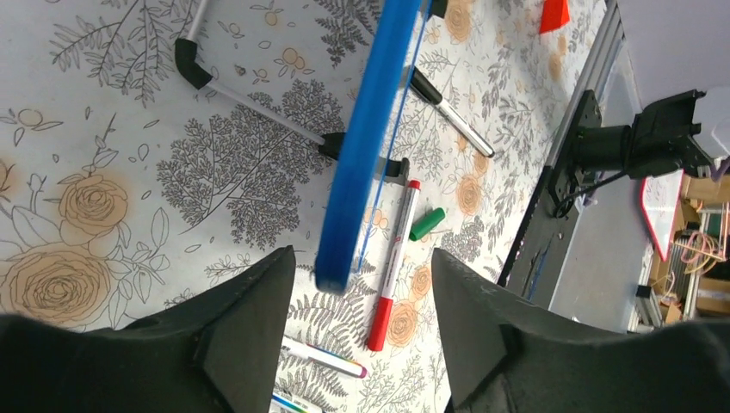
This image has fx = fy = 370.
How far off is the spot at column 633, row 157 from whoever took this picture?
(A) 18 inches
(B) 11 inches

(A)

what is distance of the spot at column 535, row 158 to the camera
(A) 18 inches
(B) 38 inches

(A)

Tell me the distance from the viewpoint to the spot at column 686, row 112.
(A) 16 inches
(B) 32 inches

(A)

Which is further into the scene, the spot at column 267, row 381 or the spot at column 709, row 230?
(A) the spot at column 709, row 230
(B) the spot at column 267, row 381

(A)

